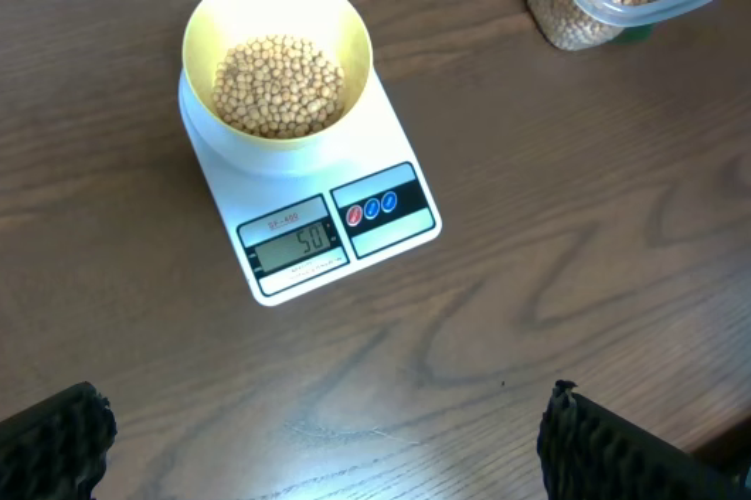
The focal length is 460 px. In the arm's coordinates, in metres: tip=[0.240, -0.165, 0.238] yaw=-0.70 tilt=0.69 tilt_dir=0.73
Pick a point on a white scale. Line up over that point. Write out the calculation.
White scale: at (322, 221)
Going straight down, the gripper lands at: (289, 376)
Gap right in the picture: about 0.019 m
Gap up in the picture: about 0.109 m
Picture right, in the arm's axes = (cos(yaw), sin(yaw)) = (cos(-0.70), sin(-0.70)) = (0.765, -0.644)
Picture up, in the arm's axes = (-sin(yaw), cos(yaw)) = (0.644, 0.765)
Move = gap right * picture right + gap up * picture up = 0.019 * (0.765, -0.644) + 0.109 * (0.644, 0.765) = (0.085, 0.071) m
New position = tip + move = (0.240, -0.165) + (0.085, 0.071) = (0.325, -0.094) m
Length of the move = sqrt(0.085^2 + 0.071^2) = 0.111 m
Lined up before moving (within 0.02 m)? 0.111 >= 0.02, so no
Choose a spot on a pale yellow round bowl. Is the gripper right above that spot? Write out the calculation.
Pale yellow round bowl: at (337, 27)
Going straight down, the gripper lands at: (289, 376)
Gap right in the picture: about 0.023 m
Gap up in the picture: about 0.231 m
Picture right, in the arm's axes = (cos(yaw), sin(yaw)) = (cos(-0.70), sin(-0.70)) = (0.765, -0.644)
Picture up, in the arm's axes = (-sin(yaw), cos(yaw)) = (0.644, 0.765)
Move = gap right * picture right + gap up * picture up = 0.023 * (0.765, -0.644) + 0.231 * (0.644, 0.765) = (0.166, 0.162) m
New position = tip + move = (0.240, -0.165) + (0.166, 0.162) = (0.406, -0.003) m
Length of the move = sqrt(0.166^2 + 0.162^2) = 0.232 m
Lined up (within 0.02 m)? 0.232 >= 0.02, so no
